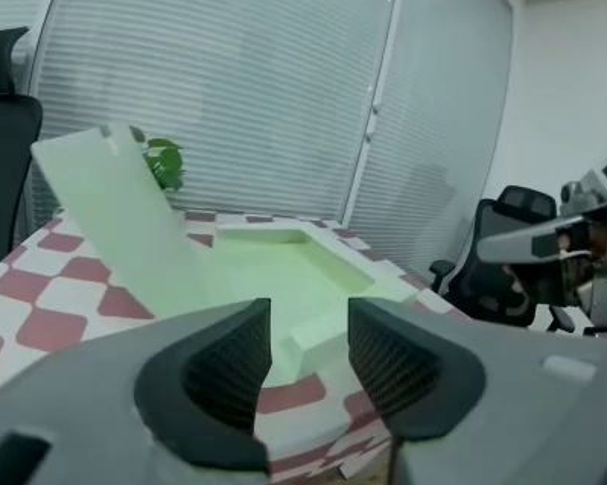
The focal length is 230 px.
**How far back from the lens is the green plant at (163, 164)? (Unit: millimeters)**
about 436 millimeters

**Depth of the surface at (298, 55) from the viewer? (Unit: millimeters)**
about 555 millimeters

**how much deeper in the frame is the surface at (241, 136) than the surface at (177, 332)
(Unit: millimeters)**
about 543 millimeters

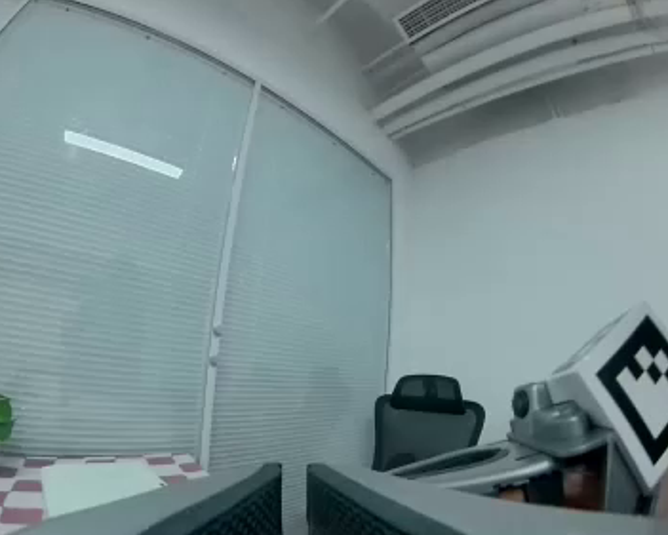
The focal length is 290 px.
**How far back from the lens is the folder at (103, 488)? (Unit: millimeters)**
about 349 millimeters

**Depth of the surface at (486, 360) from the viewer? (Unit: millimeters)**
about 1523 millimeters

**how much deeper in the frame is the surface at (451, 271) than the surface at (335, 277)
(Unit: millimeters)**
about 367 millimeters

